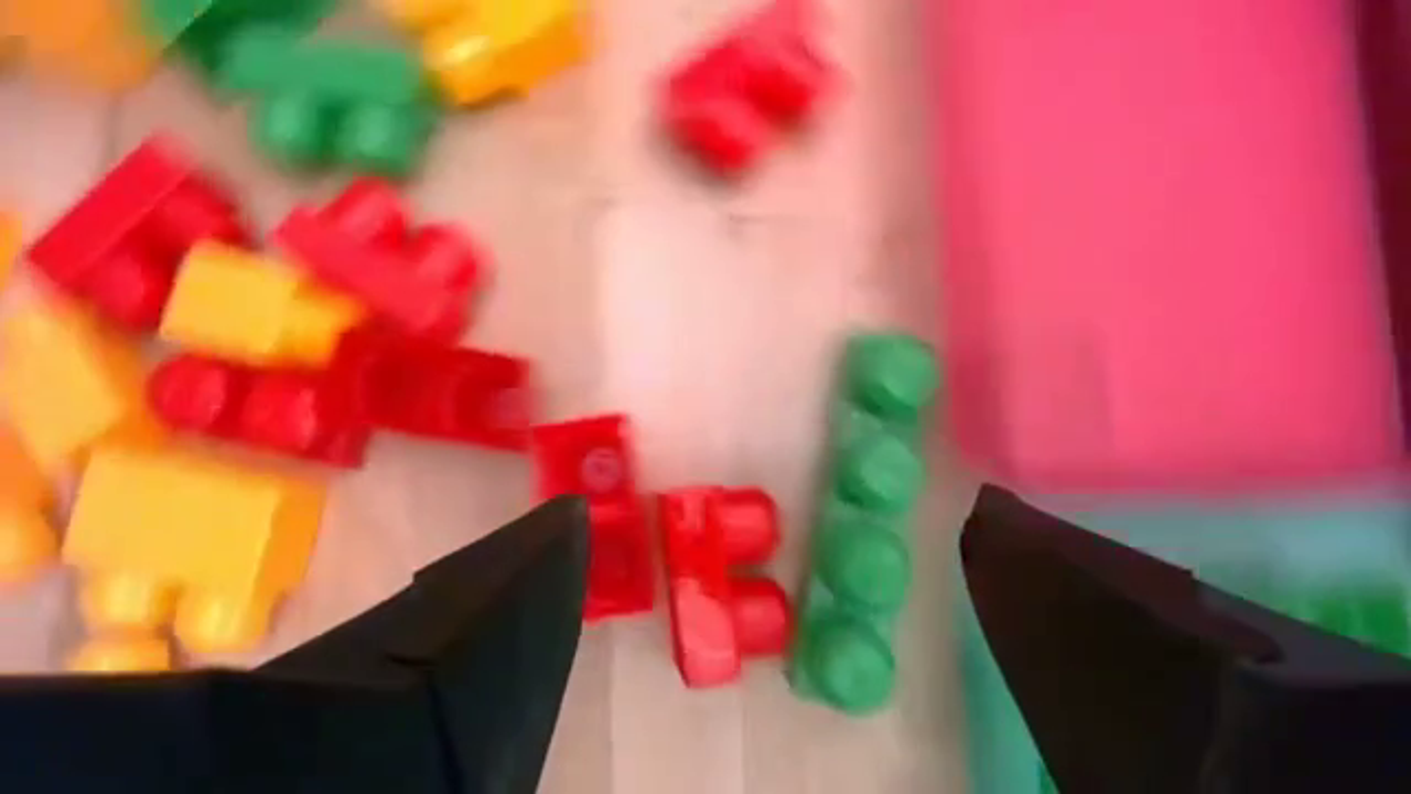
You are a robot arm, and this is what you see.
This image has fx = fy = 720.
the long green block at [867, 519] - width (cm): 3.2
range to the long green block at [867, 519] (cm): 23.3
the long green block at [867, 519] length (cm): 12.2
